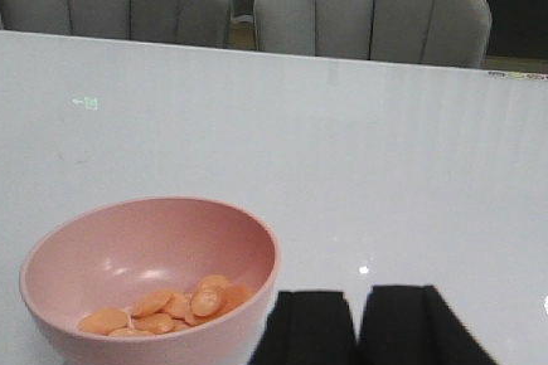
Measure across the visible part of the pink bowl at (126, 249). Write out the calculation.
Physical size ~ 12.3 cm
Edges: (20, 290), (271, 290)
Size in the image = 271 - 20 = 251 px
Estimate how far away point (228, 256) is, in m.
0.40
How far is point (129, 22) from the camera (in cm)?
134.0
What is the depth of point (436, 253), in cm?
46.6
